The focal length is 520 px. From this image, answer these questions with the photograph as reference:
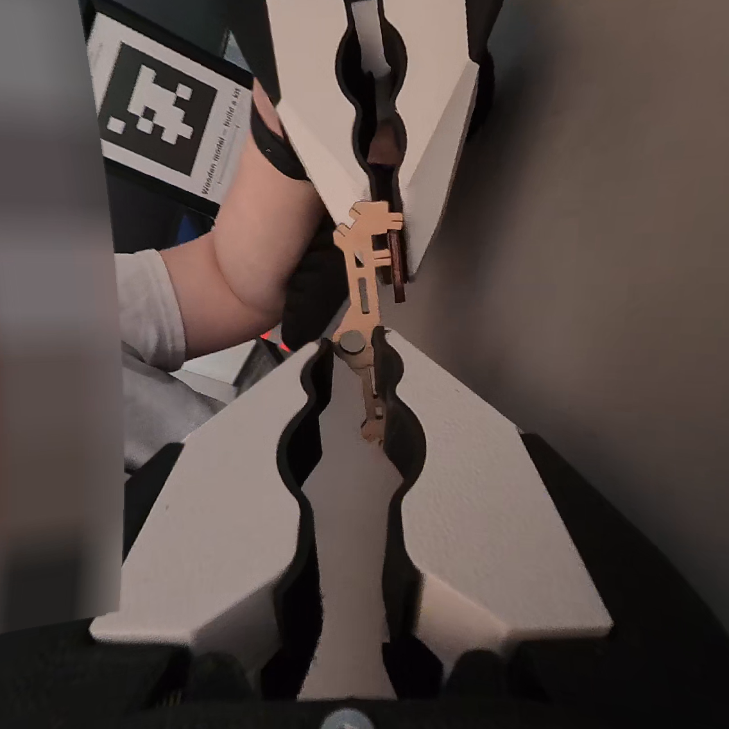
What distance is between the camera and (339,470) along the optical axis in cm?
25.5

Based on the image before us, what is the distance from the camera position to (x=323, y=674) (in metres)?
0.201

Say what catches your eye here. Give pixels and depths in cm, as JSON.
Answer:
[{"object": "light flat wooden strip", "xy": [362, 280], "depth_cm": 15.9}]

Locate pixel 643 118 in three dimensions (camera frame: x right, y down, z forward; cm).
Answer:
(7.3, -6.4, 13.9)

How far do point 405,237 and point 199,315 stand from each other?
34.6cm

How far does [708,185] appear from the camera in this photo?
0.115m

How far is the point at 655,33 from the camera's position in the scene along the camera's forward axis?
146 mm

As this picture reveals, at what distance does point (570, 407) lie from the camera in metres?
0.130

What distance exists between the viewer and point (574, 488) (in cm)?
8.5

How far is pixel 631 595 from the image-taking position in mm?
68

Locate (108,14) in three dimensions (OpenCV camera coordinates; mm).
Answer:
(-388, -524, 793)

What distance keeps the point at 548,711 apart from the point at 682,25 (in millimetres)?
162

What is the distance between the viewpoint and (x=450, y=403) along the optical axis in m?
0.104
